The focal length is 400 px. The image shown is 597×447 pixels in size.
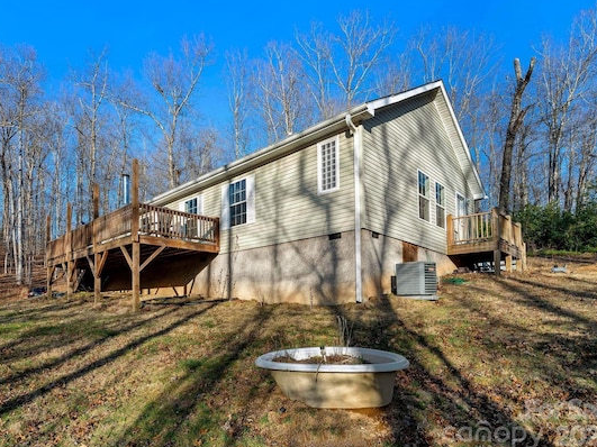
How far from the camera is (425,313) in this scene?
28.5ft

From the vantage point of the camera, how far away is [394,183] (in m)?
11.5

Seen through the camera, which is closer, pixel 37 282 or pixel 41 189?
pixel 37 282

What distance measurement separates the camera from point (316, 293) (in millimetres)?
10554

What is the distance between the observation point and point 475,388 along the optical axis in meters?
5.23

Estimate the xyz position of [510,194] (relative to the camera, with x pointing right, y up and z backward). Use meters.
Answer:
(15.86, 2.14, -30.98)

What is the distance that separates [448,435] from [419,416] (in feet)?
1.36

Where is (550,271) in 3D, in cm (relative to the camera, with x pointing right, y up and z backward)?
(826, -157, -1366)

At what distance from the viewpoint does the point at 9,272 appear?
2550 centimetres

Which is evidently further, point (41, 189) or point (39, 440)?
point (41, 189)

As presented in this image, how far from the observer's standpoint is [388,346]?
6.93 m

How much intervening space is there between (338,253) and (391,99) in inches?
173

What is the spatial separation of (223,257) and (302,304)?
12.7 ft

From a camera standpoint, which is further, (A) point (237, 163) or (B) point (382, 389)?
(A) point (237, 163)

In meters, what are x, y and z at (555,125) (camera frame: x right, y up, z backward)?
(17.31, 6.62, -28.04)

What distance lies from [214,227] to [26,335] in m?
6.35

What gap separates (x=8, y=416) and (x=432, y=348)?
20.0ft

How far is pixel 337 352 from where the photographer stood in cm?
522

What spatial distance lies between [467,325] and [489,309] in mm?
1271

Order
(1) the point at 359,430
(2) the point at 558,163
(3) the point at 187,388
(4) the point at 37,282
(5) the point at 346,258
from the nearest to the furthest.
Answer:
1. (1) the point at 359,430
2. (3) the point at 187,388
3. (5) the point at 346,258
4. (4) the point at 37,282
5. (2) the point at 558,163

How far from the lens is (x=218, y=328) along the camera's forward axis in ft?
28.6

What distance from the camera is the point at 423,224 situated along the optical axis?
42.4 ft

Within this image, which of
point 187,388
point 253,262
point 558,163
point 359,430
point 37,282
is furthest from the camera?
point 558,163
